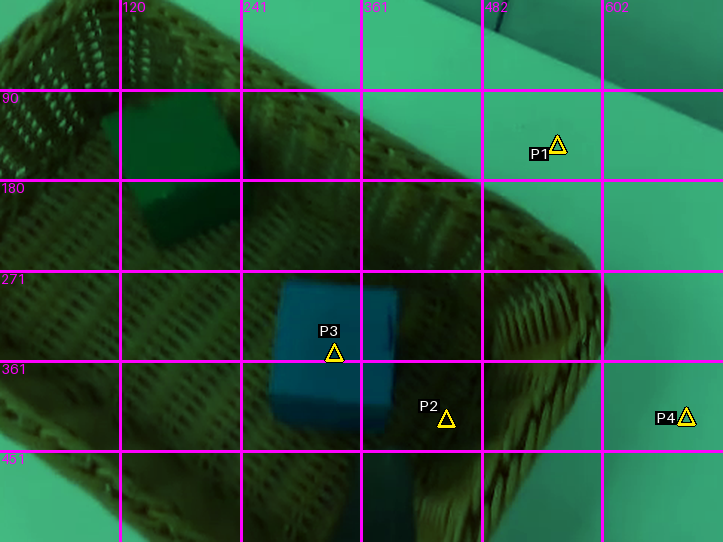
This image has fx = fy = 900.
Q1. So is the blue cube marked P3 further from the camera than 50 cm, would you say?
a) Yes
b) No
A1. b)

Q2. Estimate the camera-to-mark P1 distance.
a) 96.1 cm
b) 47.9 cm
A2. b)

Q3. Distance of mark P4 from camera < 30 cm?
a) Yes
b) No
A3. b)

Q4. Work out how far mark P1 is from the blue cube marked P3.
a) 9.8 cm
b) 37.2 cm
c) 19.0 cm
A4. c)

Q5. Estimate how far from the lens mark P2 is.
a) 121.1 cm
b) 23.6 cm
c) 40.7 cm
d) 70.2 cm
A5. c)

